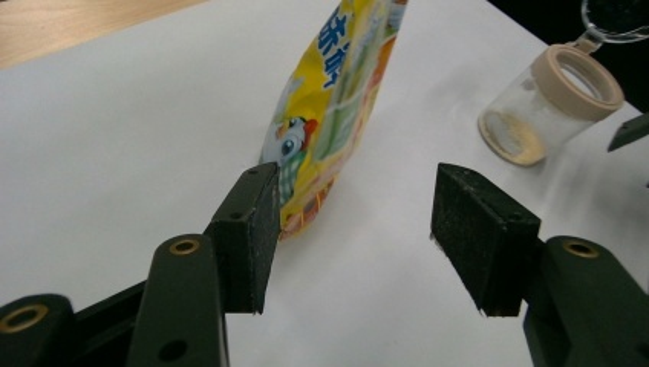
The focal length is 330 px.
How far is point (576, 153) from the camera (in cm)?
39.7
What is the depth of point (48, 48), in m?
0.27
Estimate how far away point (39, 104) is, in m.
0.22
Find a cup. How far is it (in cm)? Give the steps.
Pixel: (564, 95)
Edge pixels: (517, 77), (574, 135)
Size in pixels = sqrt((574 - 517)**2 + (135 - 77)**2) = 81 px
Real size ~ 7.4 cm
Depth = focal length * real size / size in pixels = 330 * 7.4 / 81 = 30.1 cm
